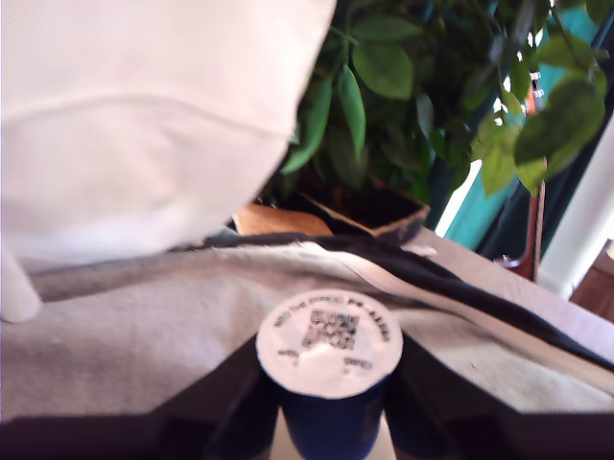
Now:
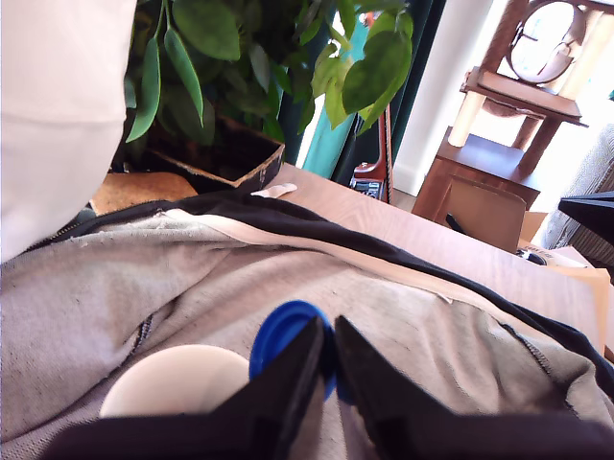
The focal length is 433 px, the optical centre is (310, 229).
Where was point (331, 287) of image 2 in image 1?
[470, 358]
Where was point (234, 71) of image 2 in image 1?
[394, 123]
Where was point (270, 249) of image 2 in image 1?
[401, 303]
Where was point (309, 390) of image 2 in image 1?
on the gripper
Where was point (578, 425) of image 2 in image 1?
on the gripper
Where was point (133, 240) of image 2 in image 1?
[268, 261]
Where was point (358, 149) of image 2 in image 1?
[501, 239]
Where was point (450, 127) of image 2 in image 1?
[610, 241]
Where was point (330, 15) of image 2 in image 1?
[501, 81]
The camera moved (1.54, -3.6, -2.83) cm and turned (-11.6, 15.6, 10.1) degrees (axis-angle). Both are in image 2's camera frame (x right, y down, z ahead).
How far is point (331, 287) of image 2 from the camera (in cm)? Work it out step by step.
Match in image 1: (470, 358)
Lens distortion: small
Without the rotation = (470, 358) rotated by (11.6, -15.6, -10.1) degrees = (353, 245)
Parallax in y = 245 - 287 = -42 px
Pixels from centre = 245 - 229 = 16 px
Depth = (focal length * move down - pixels from centre * move ahead) / parallax = (433 * (-3.6) - 16 * (-2.83)) / (-42) = (-1558.8 - (-45.28)) / (-42) = -1513.52 / (-42) = 36.0 cm
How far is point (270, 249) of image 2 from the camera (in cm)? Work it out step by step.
Match in image 1: (401, 303)
Lens distortion: small
Without the rotation = (401, 303) rotated by (11.6, -15.6, -10.1) degrees = (285, 208)
Parallax in y = 208 - 249 = -41 px
Pixels from centre = 208 - 229 = -21 px
Depth = (focal length * move down - pixels from centre * move ahead) / parallax = (433 * (-3.6) - (-21) * (-2.83)) / (-41) = (-1558.8 - 59.43) / (-41) = -1618.23 / (-41) = 39.5 cm
